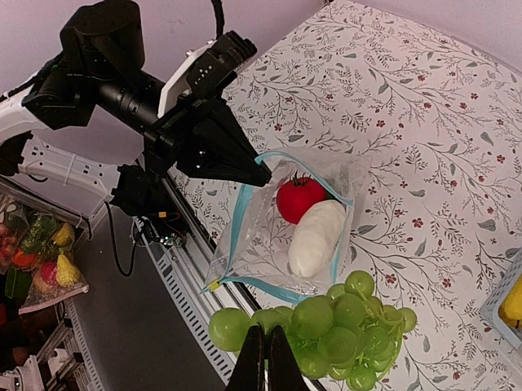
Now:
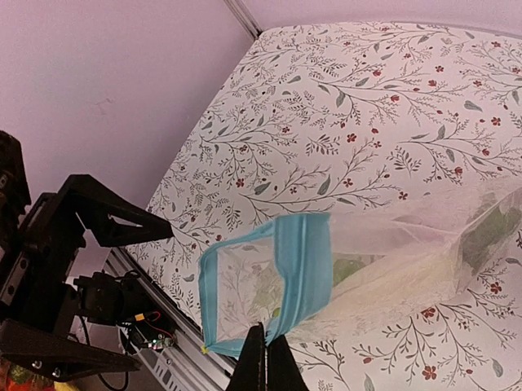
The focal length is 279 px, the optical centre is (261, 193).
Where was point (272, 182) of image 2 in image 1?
[305, 136]
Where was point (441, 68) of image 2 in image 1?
[476, 96]
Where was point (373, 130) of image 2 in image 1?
[399, 124]
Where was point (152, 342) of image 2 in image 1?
[164, 238]
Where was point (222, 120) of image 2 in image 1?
[276, 68]
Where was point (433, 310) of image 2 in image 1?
[394, 279]
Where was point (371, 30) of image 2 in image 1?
[431, 38]
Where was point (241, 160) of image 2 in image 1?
[285, 108]
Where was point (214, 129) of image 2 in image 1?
[268, 73]
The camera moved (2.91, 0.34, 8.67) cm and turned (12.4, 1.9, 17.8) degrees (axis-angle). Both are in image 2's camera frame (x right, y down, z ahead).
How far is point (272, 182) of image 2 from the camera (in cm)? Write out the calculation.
In image 1: (305, 136)
Lens distortion: small
Corrected for the turn = (305, 136) rotated by (-12.4, -1.9, -17.8) degrees = (285, 187)
Shift in x = 285 − 272 = 13 px
Pixels from centre = 285 − 261 = 24 px
Depth = (focal length × move right − pixels from centre × move ahead) / shift = (279 × 2.91 − 24 × 8.67) / 13 = (811.89 − 208.08) / 13 = 603.81 / 13 = 46.4 cm
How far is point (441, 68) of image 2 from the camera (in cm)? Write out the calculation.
In image 1: (476, 96)
Lens distortion: too large to triangulate
Depth ≈ 37.7 cm
